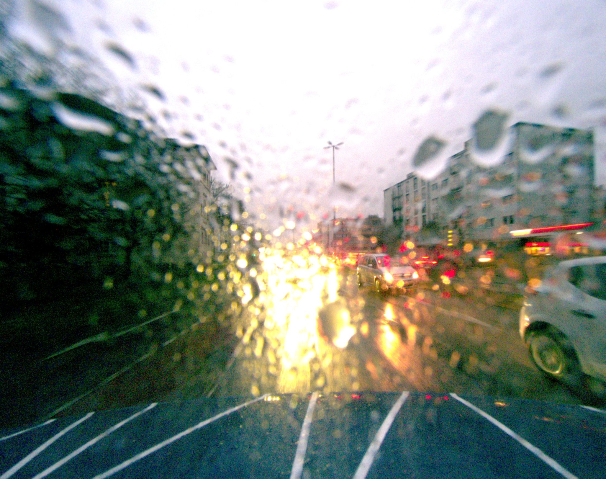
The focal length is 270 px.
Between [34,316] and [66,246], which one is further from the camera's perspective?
[66,246]

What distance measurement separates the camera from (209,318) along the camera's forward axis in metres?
7.73

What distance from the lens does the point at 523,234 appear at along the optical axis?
31600 mm

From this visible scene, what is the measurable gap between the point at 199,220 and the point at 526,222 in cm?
3975

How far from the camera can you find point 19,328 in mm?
6708

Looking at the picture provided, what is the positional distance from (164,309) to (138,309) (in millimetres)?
807

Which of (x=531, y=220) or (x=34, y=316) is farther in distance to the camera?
(x=531, y=220)

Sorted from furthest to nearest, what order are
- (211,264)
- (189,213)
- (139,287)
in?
(211,264), (189,213), (139,287)

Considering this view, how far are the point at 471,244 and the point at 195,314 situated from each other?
3455cm

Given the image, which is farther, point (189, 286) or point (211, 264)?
point (211, 264)

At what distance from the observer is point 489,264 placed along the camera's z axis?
3215 centimetres

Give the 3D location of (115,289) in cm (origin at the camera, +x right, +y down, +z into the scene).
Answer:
(-974, 267, 1442)

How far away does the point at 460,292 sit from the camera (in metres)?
9.23

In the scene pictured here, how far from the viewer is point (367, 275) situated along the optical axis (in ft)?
39.7

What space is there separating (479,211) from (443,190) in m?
9.23

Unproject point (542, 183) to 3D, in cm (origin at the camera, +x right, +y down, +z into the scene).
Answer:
(3154, -731, 3430)

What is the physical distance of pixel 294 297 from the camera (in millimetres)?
13618

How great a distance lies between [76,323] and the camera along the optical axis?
24.2ft

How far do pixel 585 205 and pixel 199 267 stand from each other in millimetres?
50647

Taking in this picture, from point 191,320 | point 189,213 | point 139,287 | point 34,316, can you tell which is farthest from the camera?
point 189,213

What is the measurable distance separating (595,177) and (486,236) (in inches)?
610

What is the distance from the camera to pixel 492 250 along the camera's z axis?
32.6 meters

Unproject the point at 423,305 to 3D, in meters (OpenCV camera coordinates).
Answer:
(3.68, 2.01, 7.85)
